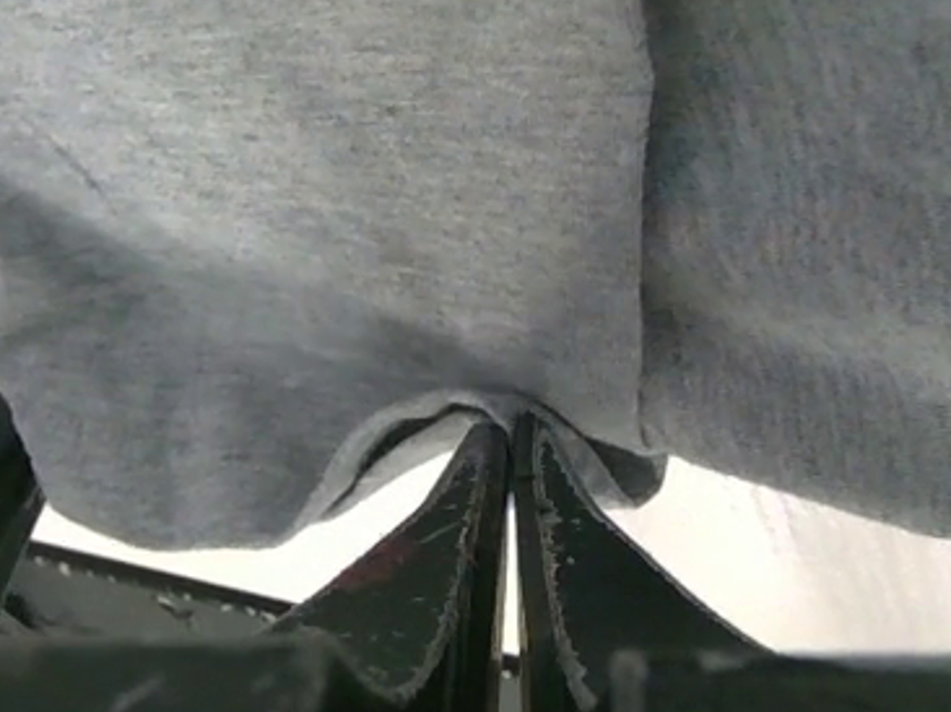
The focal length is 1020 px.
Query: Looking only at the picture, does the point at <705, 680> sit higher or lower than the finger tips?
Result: Lower.
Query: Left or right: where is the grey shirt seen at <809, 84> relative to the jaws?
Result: Right.
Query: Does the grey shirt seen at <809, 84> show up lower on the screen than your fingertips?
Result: No.
